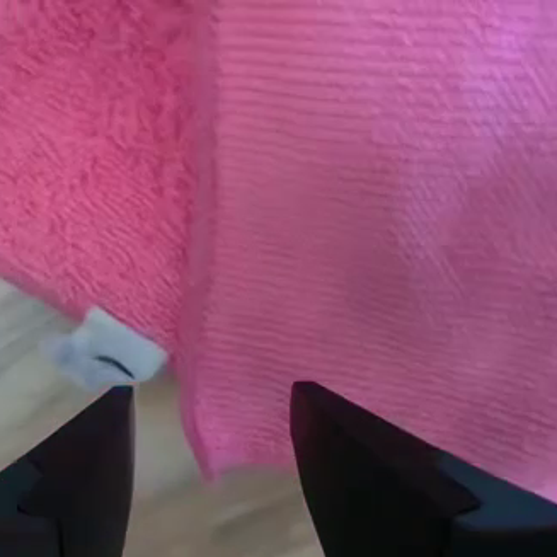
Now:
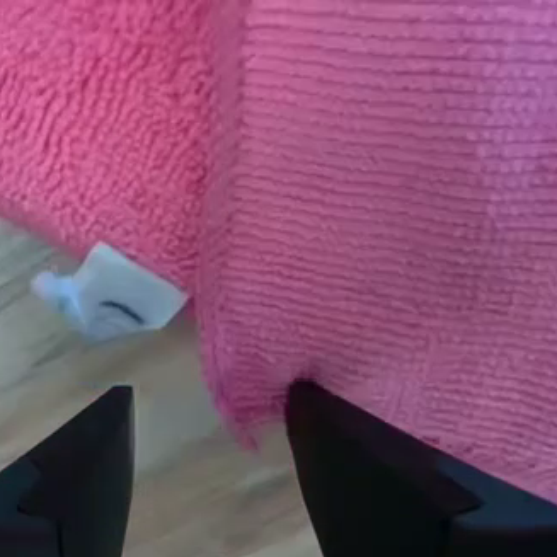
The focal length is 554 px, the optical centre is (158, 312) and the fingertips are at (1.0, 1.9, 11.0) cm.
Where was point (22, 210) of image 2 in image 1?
[31, 279]
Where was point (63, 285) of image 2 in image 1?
[64, 341]
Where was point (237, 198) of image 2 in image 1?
[215, 263]
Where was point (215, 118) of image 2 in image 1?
[193, 207]
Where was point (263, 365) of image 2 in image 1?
[235, 406]
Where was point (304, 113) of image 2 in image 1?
[265, 207]
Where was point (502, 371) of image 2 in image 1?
[439, 417]
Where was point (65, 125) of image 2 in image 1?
[68, 211]
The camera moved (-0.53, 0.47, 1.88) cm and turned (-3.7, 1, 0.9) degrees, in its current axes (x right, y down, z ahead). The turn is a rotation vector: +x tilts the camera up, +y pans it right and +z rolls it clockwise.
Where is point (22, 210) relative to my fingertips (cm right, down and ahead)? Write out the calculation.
Same point in image 1: (31, 279)
Lens distortion: small
With the camera's turn undone = (31, 279) rotated by (3.7, -1, -0.9) degrees = (19, 245)
Parallax in y = 245 - 210 = 35 px
Pixels from centre = 245 - 312 = -67 px
Depth = (focal length * move down - pixels from centre * move ahead) / parallax = (554 * 0.47 - (-67) * 1.88) / 35 = (260.38 - (-125.96)) / 35 = 386.34 / 35 = 11.0 cm
Right of the camera = (x - centre x) * depth / focal length = (22 - 158) * 11.0 / 554 = -2.7 cm
Down from the camera = (y - centre y) * depth / focal length = (210 - 312) * 11.0 / 554 = -2.0 cm
From the fingertips = (right, down, depth) - fingertips = (-2.7, -2.0, 11.0) - (1.0, 1.9, 11.0) = (-3.7, -3.9, 0.0) cm
Is that point where the fingertips would close? no
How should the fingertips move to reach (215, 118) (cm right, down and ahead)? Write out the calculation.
Same point in image 1: (193, 207)
Lens distortion: small
With the camera's turn undone = (193, 207) rotated by (3.7, -1, -0.9) degrees = (182, 169)
Parallax in y = 169 - 118 = 51 px
Pixels from centre = 169 - 312 = -143 px
Depth = (focal length * move down - pixels from centre * move ahead) / parallax = (554 * 0.47 - (-143) * 1.88) / 51 = (260.38 - (-268.84)) / 51 = 529.22 / 51 = 10.4 cm
Right of the camera = (x - centre x) * depth / focal length = (215 - 158) * 10.4 / 554 = 1.1 cm
Down from the camera = (y - centre y) * depth / focal length = (118 - 312) * 10.4 / 554 = -3.6 cm
From the fingertips = (right, down, depth) - fingertips = (1.1, -3.6, 10.4) - (1.0, 1.9, 11.0) = (0.1, -5.5, -0.6) cm
Is that point where the fingertips would close? no
